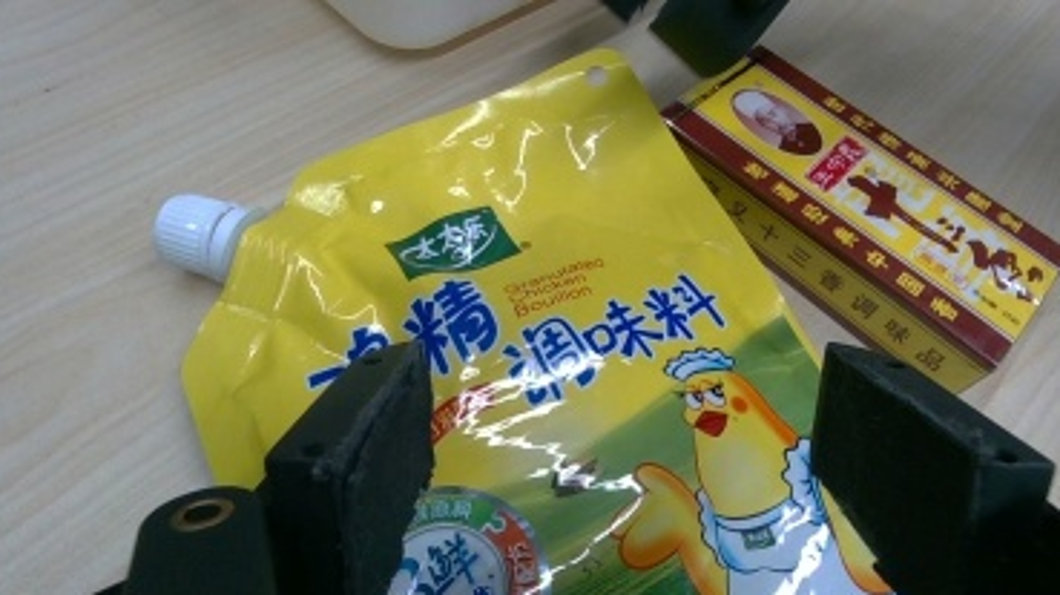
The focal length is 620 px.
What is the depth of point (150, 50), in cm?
21.0
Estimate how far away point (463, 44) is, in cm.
23.2
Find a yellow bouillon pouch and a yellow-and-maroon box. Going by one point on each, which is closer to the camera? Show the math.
Yellow bouillon pouch: pixel (633, 556), depth: about 12.5 cm
Yellow-and-maroon box: pixel (912, 257), depth: about 17.6 cm
Compare the depths: 12.5 < 17.6
Answer: yellow bouillon pouch
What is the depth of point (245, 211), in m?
0.16
